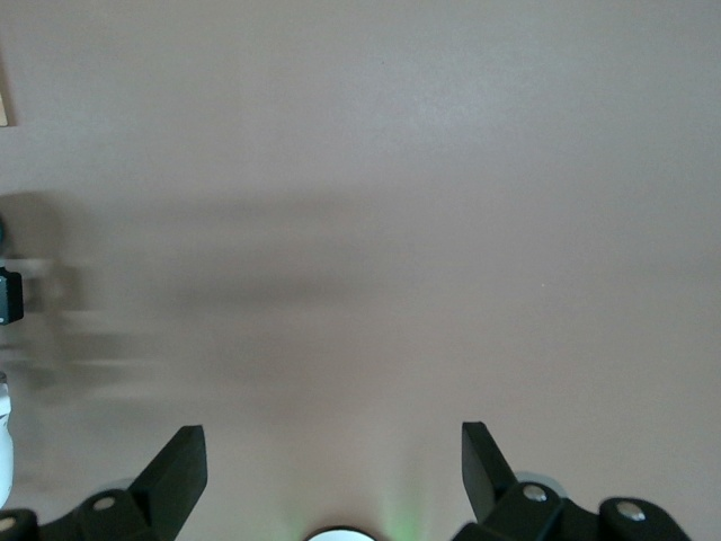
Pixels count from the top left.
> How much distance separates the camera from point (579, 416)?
0.62m
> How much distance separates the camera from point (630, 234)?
0.54m
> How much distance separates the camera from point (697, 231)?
0.54m
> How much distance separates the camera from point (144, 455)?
0.64m
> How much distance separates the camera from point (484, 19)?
0.48m
